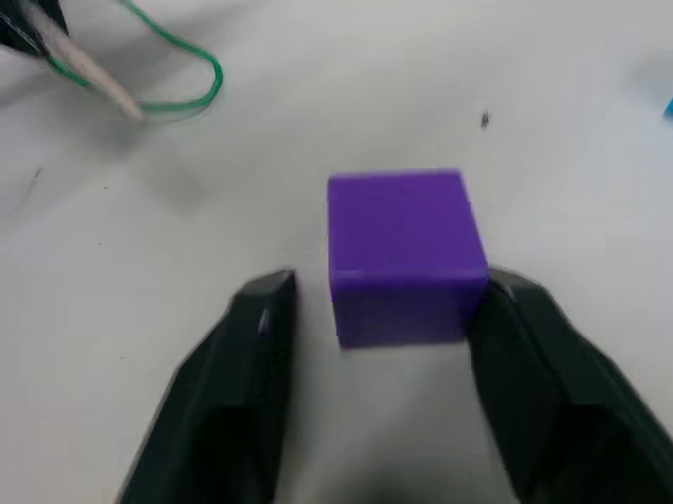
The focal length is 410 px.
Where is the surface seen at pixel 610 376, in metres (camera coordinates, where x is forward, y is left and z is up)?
(0.061, -0.041, -0.019)

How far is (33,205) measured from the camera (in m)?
0.135

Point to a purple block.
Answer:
(405, 257)

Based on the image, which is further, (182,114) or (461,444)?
(182,114)

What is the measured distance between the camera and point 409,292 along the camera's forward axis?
75 millimetres

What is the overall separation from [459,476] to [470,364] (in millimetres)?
23

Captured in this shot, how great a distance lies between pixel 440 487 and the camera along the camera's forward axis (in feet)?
0.247

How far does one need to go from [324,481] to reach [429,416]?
24 mm

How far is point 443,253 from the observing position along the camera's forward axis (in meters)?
0.075

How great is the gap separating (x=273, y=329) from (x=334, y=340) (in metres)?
0.024

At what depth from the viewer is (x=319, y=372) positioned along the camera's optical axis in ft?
0.299

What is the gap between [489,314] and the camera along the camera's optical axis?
0.261 ft

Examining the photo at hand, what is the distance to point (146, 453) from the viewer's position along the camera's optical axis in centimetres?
5.7

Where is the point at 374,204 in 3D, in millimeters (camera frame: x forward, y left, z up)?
(85, -8, 9)

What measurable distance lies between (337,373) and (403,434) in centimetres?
1.9

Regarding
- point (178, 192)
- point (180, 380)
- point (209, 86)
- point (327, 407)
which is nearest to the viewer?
point (180, 380)

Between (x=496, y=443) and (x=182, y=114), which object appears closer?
(x=496, y=443)

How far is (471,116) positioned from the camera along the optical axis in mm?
146
